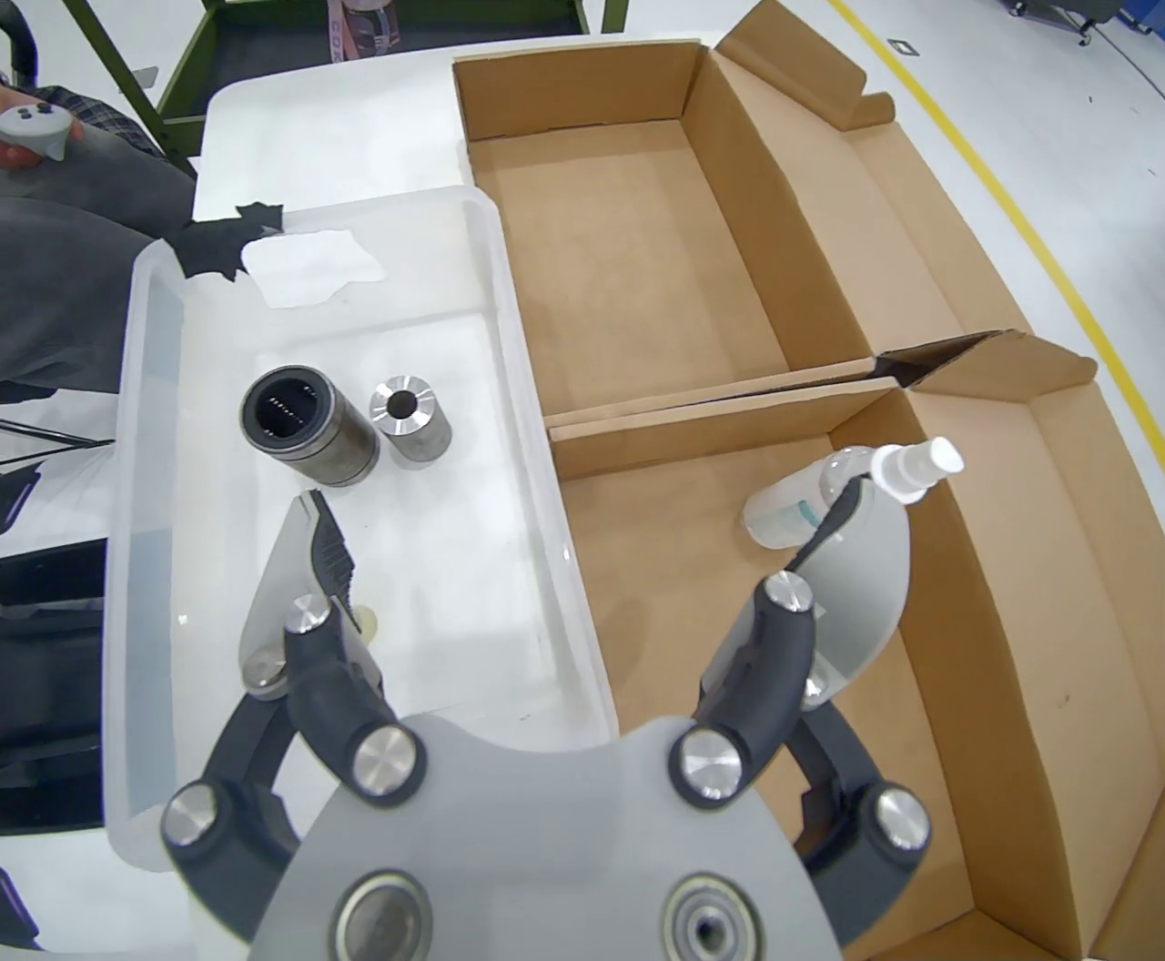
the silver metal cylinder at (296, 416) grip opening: 5.0 cm.
